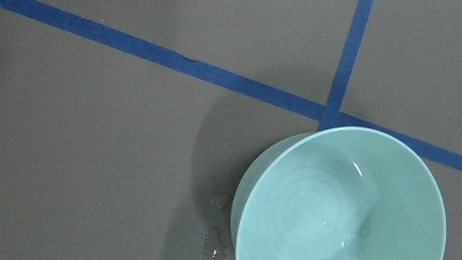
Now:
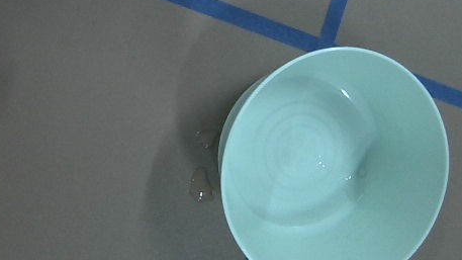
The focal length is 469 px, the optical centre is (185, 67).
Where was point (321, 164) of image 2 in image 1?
[327, 225]
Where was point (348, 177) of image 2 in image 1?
[351, 236]
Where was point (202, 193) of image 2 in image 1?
[215, 252]
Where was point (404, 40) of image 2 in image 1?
[405, 108]
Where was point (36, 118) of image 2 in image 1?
[64, 184]
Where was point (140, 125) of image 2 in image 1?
[158, 189]
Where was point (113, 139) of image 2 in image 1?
[134, 202]
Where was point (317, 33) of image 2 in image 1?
[324, 102]
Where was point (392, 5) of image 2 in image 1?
[393, 75]
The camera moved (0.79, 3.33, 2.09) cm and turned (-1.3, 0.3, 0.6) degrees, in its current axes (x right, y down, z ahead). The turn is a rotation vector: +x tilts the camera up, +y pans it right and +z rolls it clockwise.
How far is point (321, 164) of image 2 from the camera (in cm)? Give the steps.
In image 1: (327, 225)
Lens distortion: small
Without the rotation = (327, 225) rotated by (1.3, -0.3, -0.6) degrees = (325, 212)
Shift in y = 212 - 164 = 48 px
Pixels from centre = 212 - 67 = 145 px
Depth = (focal length · move down - pixels from centre · move ahead) / shift = (469 · 3.33 - 145 · 2.09) / 48 = (1561.77 - 303.05) / 48 = 1258.72 / 48 = 26.2 cm
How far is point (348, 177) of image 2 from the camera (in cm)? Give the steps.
In image 1: (351, 236)
Lens distortion: small
Without the rotation = (351, 236) rotated by (1.3, -0.3, -0.6) degrees = (349, 222)
Shift in y = 222 - 177 = 45 px
Pixels from centre = 222 - 67 = 155 px
Depth = (focal length · move down - pixels from centre · move ahead) / shift = (469 · 3.33 - 155 · 2.09) / 45 = (1561.77 - 323.95) / 45 = 1237.82 / 45 = 27.5 cm
